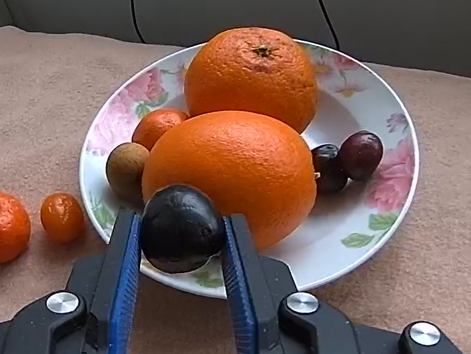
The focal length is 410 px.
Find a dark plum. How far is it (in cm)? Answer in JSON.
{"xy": [181, 228], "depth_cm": 10.9}
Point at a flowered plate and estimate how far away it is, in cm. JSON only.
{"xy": [381, 93], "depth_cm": 21.2}
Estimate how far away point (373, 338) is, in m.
0.068
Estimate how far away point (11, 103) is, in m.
0.315
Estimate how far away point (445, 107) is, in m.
0.232
